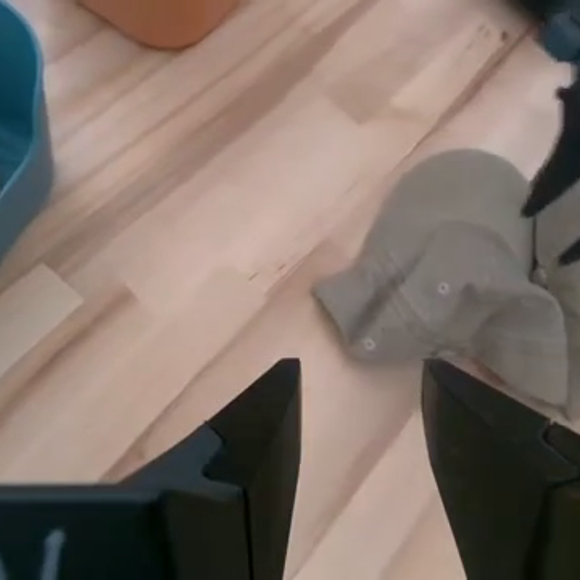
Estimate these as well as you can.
If someone looks at a mirrored copy of this photo, which side, right or left, should they search for the beige hat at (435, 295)?
1. left 2. right
1
Is the beige hat's pixel x-coordinate less than half the image width?
1. yes 2. no
2
